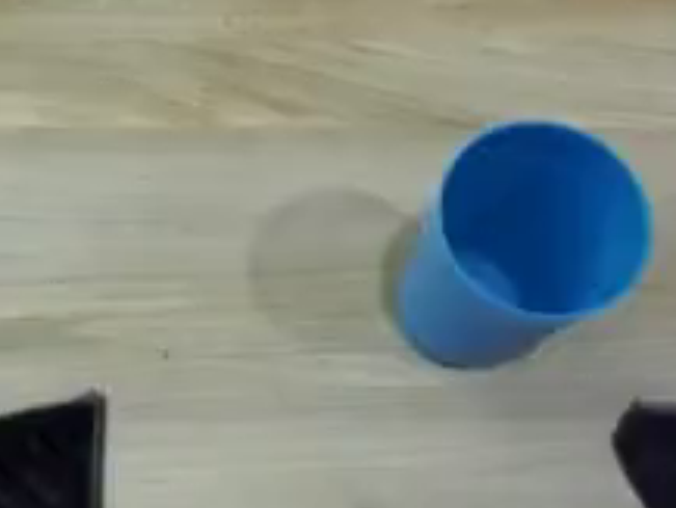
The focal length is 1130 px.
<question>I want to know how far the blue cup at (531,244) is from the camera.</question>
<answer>Approximately 499mm.</answer>
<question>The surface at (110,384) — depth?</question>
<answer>Approximately 479mm.</answer>
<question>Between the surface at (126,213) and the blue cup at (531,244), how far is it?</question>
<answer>Approximately 174mm.</answer>
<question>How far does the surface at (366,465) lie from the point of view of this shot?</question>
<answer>Approximately 484mm.</answer>
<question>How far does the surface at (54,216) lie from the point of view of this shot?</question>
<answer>Approximately 502mm.</answer>
